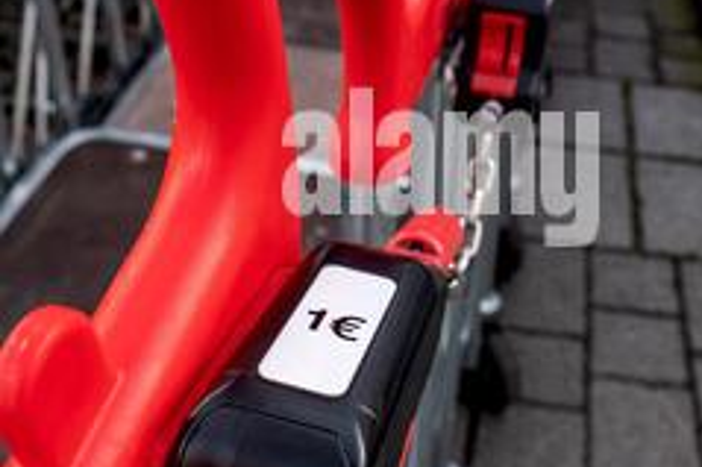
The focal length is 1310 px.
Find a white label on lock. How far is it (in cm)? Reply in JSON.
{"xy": [330, 330], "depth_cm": 34.3}
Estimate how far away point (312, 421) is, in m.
0.318
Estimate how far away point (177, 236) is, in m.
0.352
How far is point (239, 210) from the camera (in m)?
0.363
